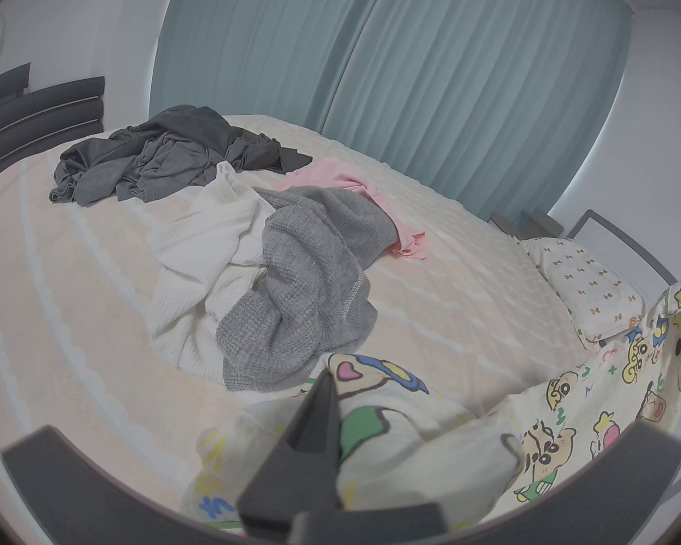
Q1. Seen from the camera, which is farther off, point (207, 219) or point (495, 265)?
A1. point (495, 265)

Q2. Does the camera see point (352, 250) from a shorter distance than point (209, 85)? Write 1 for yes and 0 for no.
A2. 1

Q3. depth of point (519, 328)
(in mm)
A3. about 341 mm

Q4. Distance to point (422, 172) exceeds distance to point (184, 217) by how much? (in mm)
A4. about 987 mm

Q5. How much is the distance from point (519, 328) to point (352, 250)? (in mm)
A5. about 375 mm

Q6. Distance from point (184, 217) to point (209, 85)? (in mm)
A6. about 1730 mm

